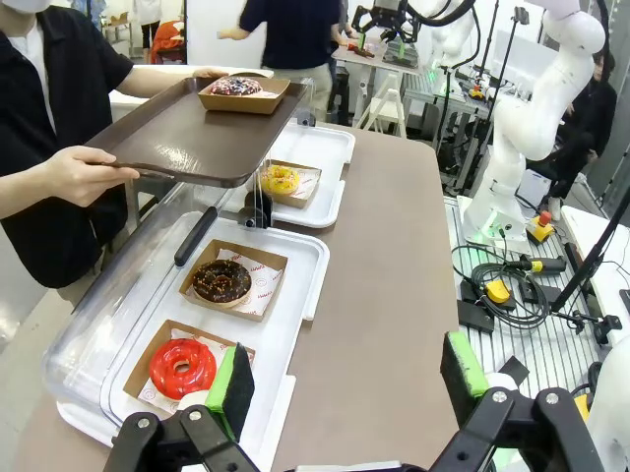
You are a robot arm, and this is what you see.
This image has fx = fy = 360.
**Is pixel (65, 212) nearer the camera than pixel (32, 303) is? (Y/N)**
Y

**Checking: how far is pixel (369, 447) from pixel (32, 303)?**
74.9 inches

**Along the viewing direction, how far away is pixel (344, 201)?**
31.3 inches

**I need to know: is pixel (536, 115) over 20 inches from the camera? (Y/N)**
Y

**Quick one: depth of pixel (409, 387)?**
18.8 inches

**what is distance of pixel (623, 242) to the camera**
37.1 inches

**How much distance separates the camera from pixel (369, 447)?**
16.0 inches

